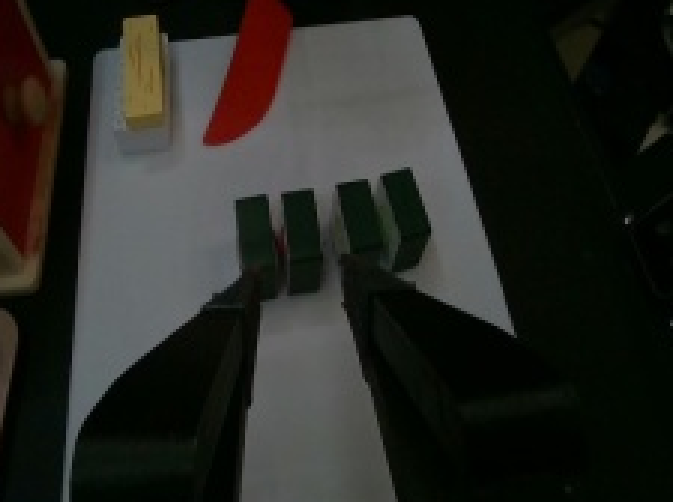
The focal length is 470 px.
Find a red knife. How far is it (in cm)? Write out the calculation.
Location: (252, 43)
Edge pixels: (243, 22), (289, 35)
Size in pixels = √((289 - 243)² + (35 - 22)²) = 48 px
Actual size ≈ 3.8 cm
Depth = focal length × actual size / size in pixels = 470 × 3.8 / 48 = 37.2 cm
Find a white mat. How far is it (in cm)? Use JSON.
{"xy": [435, 147], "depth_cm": 33.9}
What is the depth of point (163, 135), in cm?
32.7
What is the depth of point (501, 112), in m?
0.353
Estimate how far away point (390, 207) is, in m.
0.280
